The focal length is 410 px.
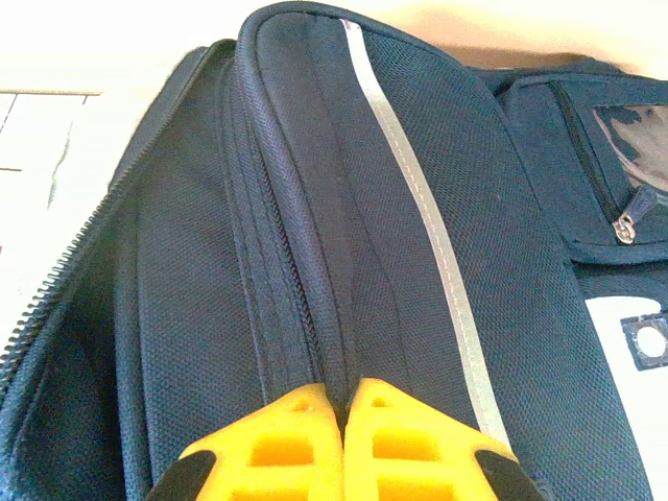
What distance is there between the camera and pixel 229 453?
0.205 ft

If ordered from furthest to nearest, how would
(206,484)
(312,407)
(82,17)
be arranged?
(82,17) > (312,407) > (206,484)

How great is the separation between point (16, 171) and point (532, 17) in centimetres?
53.2

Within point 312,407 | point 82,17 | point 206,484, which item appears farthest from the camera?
point 82,17

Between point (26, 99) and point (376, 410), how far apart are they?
23.24 inches

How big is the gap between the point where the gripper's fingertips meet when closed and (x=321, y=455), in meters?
0.032

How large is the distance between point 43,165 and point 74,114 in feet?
0.221

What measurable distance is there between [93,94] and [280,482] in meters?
0.535

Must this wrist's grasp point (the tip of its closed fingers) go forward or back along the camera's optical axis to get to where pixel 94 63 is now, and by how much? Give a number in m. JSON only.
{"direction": "forward", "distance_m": 0.366}

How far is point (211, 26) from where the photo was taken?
0.384 meters

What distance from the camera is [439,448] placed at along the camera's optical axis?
65 millimetres

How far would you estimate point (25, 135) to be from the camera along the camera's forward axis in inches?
18.31

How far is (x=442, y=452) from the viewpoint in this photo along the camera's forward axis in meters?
0.064

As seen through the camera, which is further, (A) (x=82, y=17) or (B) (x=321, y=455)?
(A) (x=82, y=17)

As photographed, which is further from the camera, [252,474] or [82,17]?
[82,17]

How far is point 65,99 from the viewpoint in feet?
1.545

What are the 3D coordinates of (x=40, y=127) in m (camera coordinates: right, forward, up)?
(-0.334, 0.464, 0.145)

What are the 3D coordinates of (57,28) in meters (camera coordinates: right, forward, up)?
(-0.285, 0.422, 0.234)

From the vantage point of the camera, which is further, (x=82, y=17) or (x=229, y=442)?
(x=82, y=17)

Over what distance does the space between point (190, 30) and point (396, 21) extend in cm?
19.8

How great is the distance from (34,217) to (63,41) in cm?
19.1

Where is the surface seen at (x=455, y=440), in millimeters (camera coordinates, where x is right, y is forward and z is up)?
(19, 64, -29)

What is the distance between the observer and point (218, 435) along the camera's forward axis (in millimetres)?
68

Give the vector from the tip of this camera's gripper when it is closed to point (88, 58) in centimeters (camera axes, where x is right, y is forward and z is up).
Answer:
(-27.5, 36.1, 25.2)

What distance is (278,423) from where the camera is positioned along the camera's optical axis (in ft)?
0.233

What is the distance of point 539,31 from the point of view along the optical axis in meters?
0.330
